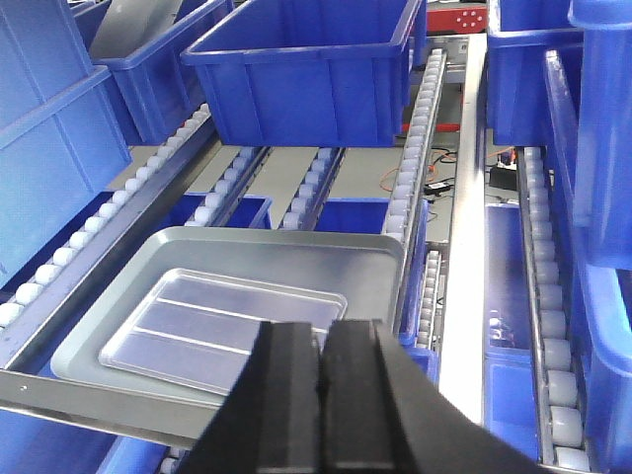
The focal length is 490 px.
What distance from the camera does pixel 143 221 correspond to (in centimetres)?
68.4

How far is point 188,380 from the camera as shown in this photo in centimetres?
47.4

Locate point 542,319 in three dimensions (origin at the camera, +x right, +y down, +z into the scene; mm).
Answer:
(230, 102, 497)

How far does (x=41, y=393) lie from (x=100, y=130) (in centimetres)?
42.2

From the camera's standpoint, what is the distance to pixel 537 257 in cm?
56.7

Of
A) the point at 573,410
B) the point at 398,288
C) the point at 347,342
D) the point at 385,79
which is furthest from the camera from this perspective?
the point at 385,79

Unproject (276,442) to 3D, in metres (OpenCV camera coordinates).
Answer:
(-0.006, 0.033, 0.072)

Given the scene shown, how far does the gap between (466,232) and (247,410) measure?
528mm

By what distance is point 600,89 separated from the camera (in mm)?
261

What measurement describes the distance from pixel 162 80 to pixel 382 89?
1.331 feet

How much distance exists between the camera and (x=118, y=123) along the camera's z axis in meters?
0.837

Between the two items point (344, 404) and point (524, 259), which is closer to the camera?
point (344, 404)

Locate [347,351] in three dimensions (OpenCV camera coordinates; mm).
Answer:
(7, 27, 101)

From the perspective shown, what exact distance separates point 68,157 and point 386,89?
470 millimetres

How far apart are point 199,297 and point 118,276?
0.352 feet

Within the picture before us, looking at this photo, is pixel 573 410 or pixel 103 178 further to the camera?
pixel 103 178

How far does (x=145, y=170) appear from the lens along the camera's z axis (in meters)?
0.771

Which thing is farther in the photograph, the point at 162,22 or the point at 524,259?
the point at 162,22

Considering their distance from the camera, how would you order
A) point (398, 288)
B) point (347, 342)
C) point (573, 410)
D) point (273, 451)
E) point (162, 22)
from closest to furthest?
point (273, 451)
point (347, 342)
point (573, 410)
point (398, 288)
point (162, 22)

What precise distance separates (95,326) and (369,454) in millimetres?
546

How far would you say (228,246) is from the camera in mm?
645

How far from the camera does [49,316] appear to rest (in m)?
0.542

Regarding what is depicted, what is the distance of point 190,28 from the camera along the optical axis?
0.934m
